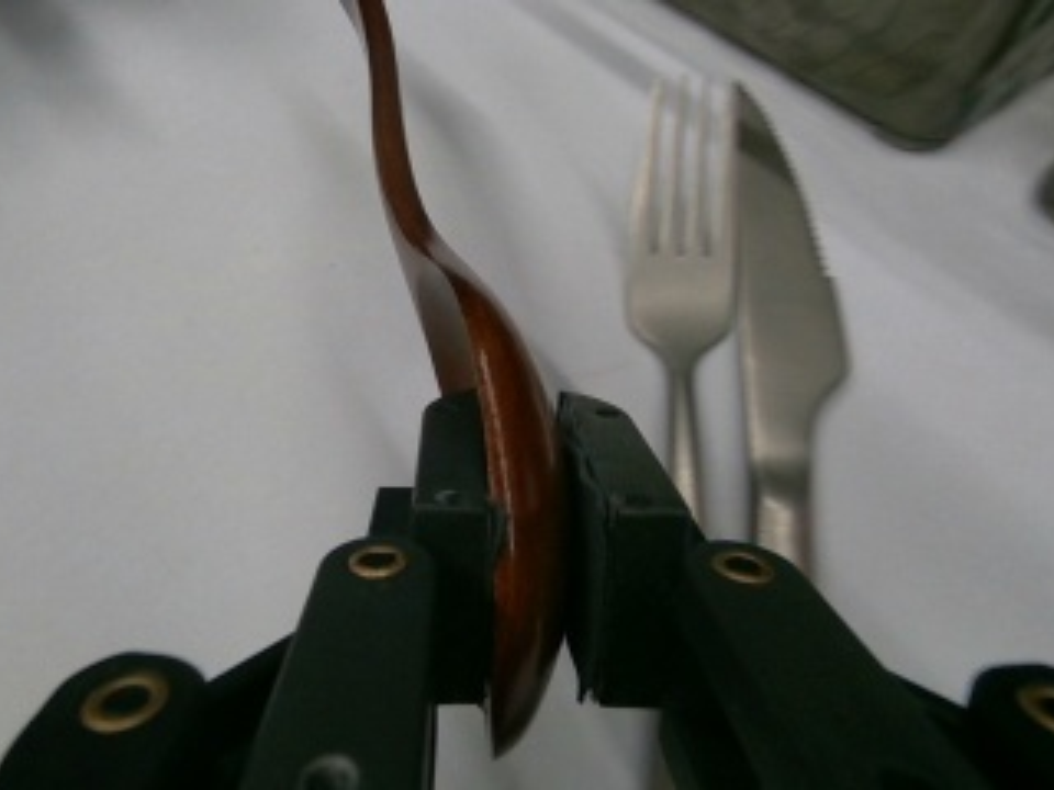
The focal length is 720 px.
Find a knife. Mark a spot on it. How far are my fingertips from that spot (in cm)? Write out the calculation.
Where the fingertips would meet: at (503, 437), depth ≈ 11.2 cm
Knife: at (788, 311), depth ≈ 15.3 cm
Ahead = object depth - fingertip depth = 15.3 - 11.2 = 4.1 cm
Right of the fingertips ≈ 6.4 cm
Down from the fingertips ≈ -2.5 cm
Distance = √(ahead² + right² + down²) = √(4.1² + 6.4² + (-2.5)²) = 8.0 cm
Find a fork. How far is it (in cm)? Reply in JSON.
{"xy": [683, 189], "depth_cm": 17.6}
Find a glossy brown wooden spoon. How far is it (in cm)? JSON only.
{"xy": [518, 422], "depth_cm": 8.4}
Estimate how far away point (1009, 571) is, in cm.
12.2
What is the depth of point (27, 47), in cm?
25.0
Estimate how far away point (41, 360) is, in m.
0.17
